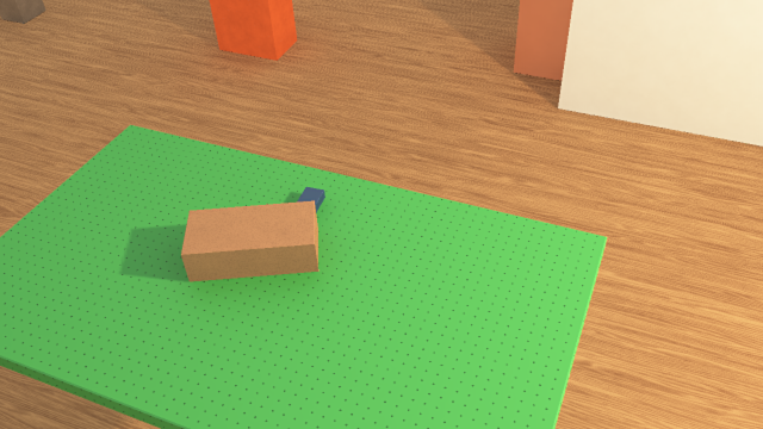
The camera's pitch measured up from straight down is 49°.
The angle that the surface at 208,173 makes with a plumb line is 90°.
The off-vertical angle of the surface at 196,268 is 0°.
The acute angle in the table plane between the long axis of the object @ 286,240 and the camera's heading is 88°.
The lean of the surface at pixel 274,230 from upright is 90°.
